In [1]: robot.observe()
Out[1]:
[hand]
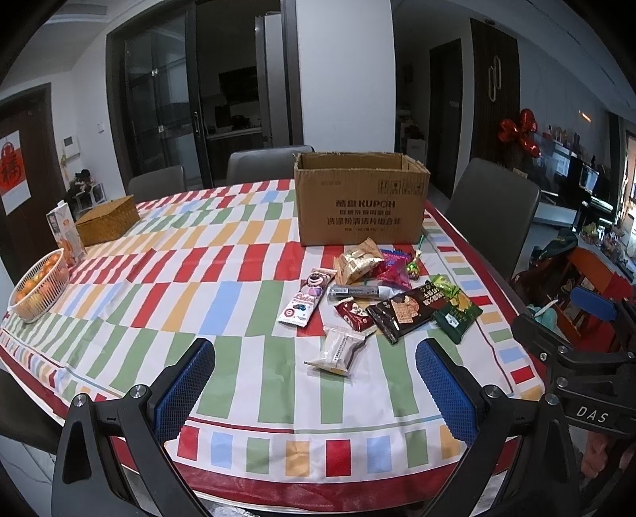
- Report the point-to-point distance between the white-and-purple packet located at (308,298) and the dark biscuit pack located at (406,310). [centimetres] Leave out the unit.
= 13.3
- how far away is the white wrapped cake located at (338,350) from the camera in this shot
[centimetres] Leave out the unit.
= 24.8
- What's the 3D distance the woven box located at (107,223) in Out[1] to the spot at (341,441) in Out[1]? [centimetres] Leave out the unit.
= 81.5
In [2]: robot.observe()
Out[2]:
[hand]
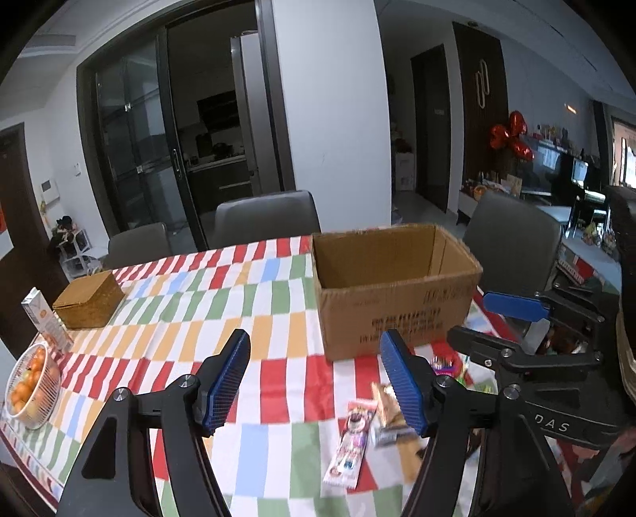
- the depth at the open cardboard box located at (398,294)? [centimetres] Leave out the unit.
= 28.7
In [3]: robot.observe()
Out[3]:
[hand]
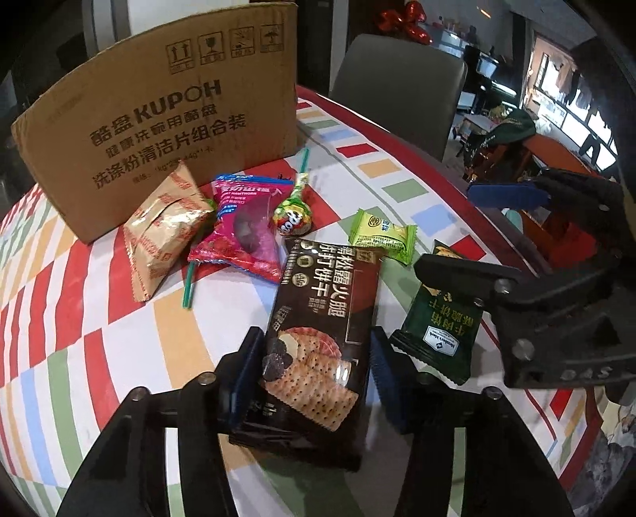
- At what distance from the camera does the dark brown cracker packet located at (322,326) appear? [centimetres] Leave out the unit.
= 11.5
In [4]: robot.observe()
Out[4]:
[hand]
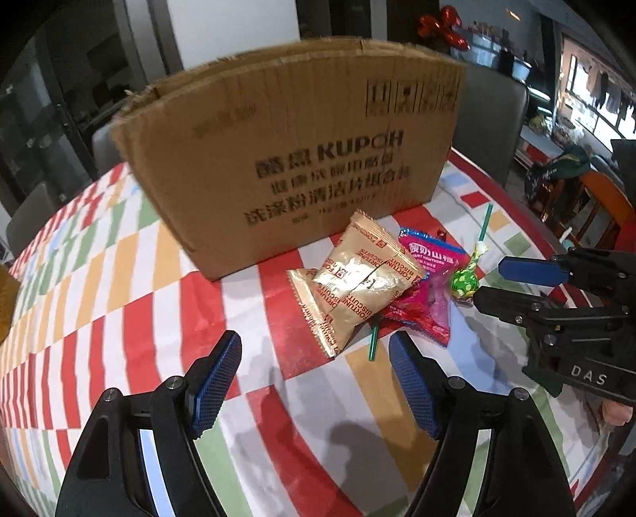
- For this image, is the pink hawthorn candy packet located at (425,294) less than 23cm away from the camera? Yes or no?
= Yes.
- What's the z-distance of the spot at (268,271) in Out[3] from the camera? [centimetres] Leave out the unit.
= 13.1
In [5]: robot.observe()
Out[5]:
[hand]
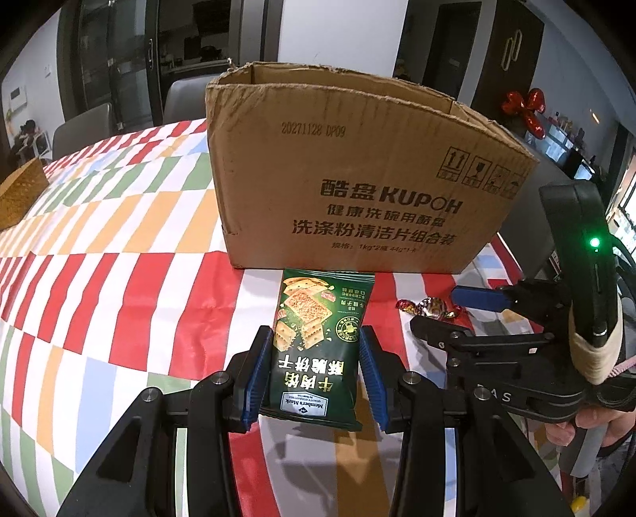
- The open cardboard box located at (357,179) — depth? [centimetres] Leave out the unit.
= 13.6
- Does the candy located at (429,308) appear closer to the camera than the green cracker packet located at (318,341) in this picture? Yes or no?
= No.
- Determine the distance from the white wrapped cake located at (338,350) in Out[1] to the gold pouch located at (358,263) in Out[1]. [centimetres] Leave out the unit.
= 15.1
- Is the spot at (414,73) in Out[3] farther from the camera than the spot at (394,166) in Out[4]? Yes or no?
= Yes.
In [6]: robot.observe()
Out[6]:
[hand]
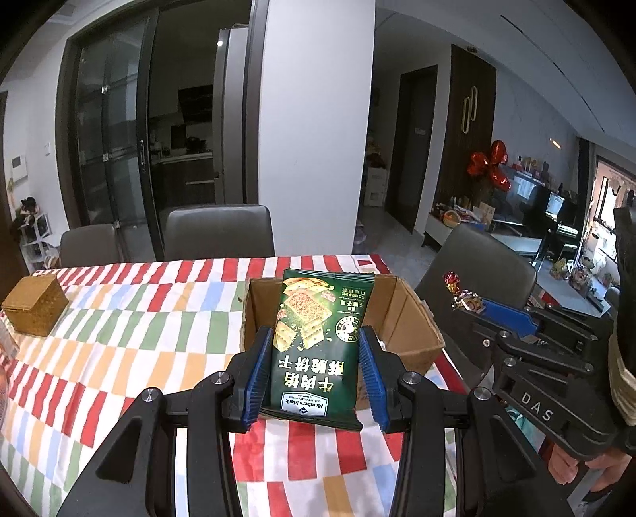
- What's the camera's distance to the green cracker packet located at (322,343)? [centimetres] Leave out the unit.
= 11.1
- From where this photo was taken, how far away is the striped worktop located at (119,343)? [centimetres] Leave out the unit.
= 36.8
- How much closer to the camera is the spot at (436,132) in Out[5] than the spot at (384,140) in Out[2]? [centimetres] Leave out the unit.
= 116.0
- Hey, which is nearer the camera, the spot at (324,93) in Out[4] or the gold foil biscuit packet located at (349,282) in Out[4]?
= spot at (324,93) in Out[4]
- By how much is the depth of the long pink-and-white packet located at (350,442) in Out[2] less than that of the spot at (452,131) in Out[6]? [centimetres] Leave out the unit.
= 160.6
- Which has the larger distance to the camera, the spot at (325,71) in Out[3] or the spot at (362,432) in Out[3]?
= spot at (325,71) in Out[3]
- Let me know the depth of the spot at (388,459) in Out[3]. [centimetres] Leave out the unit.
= 9.1
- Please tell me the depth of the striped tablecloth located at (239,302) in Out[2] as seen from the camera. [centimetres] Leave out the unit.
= 51.5
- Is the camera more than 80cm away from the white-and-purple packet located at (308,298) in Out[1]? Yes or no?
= No.
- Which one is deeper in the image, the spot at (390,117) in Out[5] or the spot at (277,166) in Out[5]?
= spot at (277,166) in Out[5]
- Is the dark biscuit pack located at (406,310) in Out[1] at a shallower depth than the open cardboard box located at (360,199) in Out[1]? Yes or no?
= Yes.
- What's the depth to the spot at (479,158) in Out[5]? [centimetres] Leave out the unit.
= 11.7
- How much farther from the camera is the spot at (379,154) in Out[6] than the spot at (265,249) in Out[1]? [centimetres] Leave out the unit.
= 291.7
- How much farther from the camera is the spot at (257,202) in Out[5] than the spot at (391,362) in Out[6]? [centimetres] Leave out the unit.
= 6.1
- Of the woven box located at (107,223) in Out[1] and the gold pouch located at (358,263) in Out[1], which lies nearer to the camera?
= gold pouch
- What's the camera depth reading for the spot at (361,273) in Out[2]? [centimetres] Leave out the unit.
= 44.4
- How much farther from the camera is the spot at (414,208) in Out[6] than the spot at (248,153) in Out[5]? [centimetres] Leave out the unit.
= 263.6
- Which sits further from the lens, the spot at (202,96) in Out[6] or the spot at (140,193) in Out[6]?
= spot at (202,96) in Out[6]
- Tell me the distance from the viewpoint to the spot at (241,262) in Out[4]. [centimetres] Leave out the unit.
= 19.2
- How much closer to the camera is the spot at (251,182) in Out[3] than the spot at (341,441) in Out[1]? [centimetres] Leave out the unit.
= 3.6
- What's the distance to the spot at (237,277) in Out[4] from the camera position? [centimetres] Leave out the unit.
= 19.8
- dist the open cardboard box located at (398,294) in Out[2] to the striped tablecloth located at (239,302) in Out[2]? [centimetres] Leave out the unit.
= 35.4
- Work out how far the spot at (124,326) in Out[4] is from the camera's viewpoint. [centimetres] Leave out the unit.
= 17.8
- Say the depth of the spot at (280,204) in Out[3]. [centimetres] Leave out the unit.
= 14.8
